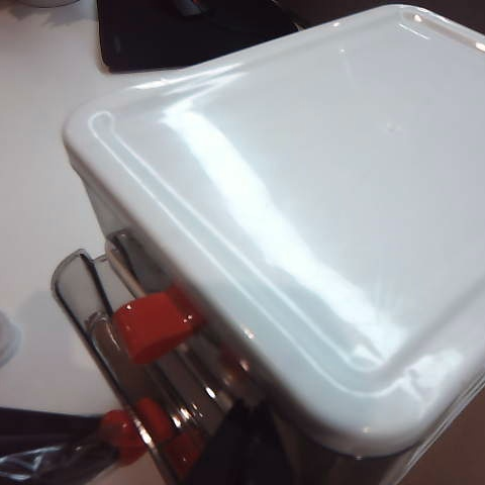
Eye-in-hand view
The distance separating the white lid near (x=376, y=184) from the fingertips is 7 cm.
